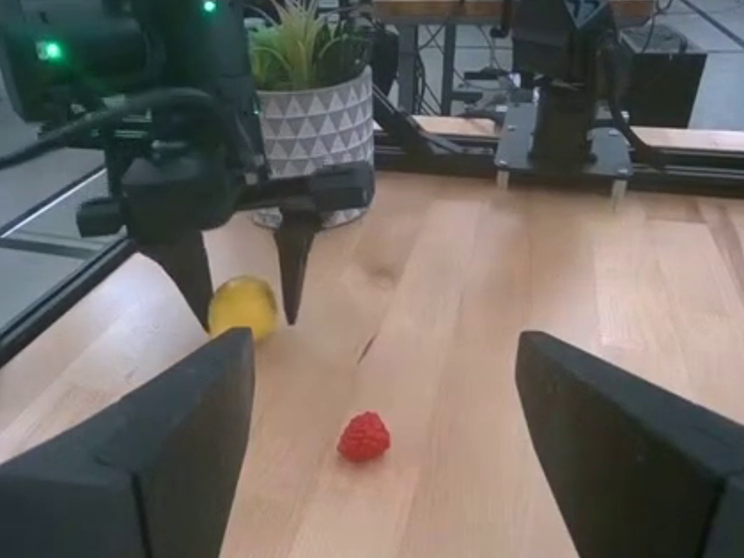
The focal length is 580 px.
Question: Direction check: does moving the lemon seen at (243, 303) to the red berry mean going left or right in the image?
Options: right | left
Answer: right

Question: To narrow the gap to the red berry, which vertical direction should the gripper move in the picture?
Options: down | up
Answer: down

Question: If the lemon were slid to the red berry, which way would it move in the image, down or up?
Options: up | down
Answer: down

